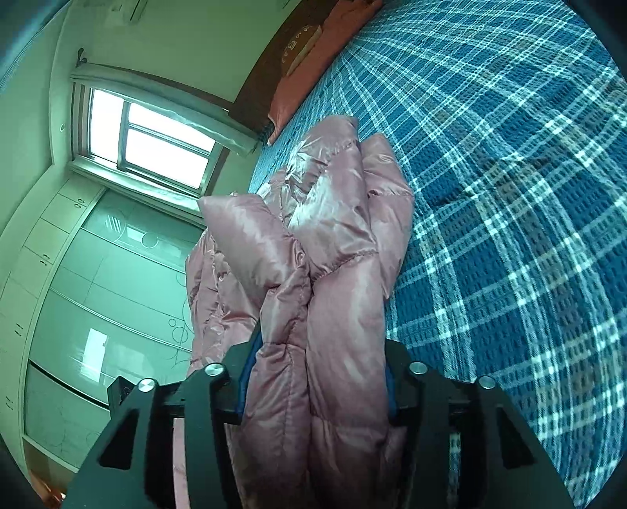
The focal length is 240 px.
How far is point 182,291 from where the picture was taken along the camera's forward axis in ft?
6.610

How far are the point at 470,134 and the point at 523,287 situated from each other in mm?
97

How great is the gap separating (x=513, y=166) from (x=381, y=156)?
3.19 inches

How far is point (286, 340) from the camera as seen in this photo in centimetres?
9.7

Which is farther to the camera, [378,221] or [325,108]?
[325,108]

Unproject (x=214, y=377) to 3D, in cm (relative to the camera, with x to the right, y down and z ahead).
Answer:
(-3.6, 4.0, 7.2)

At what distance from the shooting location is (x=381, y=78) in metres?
0.250

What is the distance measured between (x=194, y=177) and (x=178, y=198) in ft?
0.922

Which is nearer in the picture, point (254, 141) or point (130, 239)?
point (254, 141)

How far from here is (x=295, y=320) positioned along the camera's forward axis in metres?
0.100

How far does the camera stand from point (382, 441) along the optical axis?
2.67 inches

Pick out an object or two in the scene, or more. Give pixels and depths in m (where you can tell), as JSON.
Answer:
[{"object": "jacket", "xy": [333, 243], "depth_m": 0.106}, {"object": "window", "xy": [149, 141]}]

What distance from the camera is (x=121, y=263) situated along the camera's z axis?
5.646ft

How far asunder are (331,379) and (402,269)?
0.261 ft

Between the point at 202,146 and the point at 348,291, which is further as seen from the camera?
the point at 202,146

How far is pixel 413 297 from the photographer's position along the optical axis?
12.3 cm

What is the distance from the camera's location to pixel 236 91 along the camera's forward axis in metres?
1.377

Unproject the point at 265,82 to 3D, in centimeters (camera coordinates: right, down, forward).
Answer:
(-34.8, -121.6, 126.2)
